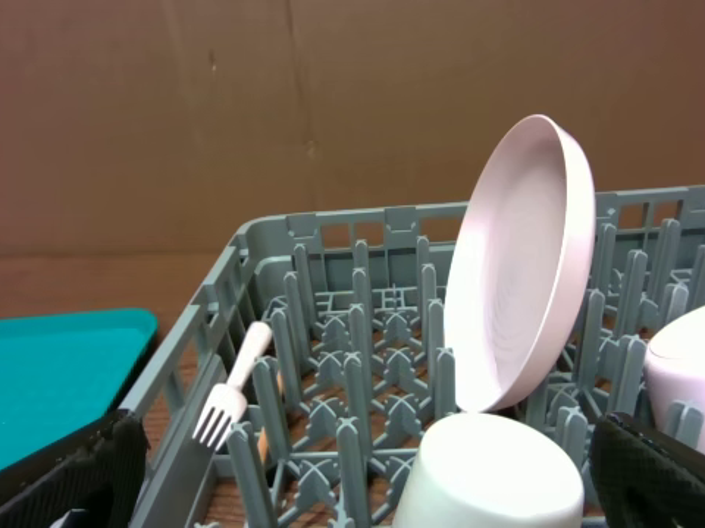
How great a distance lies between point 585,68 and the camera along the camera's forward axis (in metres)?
0.52

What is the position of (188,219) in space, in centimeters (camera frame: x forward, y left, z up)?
(65.5, 22.2, 6.1)

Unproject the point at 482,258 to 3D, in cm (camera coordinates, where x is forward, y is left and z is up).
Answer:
(36.7, -10.1, 0.4)

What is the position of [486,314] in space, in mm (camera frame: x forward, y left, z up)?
(347, -99, -37)

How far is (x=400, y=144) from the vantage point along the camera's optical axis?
1.888ft

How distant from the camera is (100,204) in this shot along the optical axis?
665 millimetres

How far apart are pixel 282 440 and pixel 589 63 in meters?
0.50

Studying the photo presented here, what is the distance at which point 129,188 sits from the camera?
0.65 m

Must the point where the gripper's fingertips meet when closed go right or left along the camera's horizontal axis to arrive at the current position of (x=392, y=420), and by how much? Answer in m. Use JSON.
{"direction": "right", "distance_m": 0.024}

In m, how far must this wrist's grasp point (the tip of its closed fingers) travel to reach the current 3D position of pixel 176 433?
0.21

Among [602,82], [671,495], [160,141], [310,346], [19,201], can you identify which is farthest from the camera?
[19,201]

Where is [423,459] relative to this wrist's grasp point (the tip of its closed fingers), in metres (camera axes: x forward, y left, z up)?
(0.071, -0.022, -0.034)

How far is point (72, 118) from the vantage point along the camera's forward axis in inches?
24.23

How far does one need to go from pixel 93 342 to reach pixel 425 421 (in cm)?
34.2

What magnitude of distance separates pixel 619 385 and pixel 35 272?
71.2 cm

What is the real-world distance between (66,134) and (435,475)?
66.0 centimetres

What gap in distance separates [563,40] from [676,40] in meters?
0.12

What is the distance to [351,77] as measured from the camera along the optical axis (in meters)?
0.55

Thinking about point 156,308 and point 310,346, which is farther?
point 156,308

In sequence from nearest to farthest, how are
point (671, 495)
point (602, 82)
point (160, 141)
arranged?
point (671, 495)
point (602, 82)
point (160, 141)

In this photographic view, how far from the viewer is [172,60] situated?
1.864ft

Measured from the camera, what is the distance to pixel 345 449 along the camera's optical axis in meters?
0.23

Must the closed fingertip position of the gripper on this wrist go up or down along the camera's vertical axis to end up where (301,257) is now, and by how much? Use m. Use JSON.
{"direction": "up", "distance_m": 0.040}

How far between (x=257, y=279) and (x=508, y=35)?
37.5 cm

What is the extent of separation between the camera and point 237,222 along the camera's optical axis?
647 mm

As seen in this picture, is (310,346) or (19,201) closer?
(310,346)

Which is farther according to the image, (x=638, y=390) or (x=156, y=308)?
(x=156, y=308)
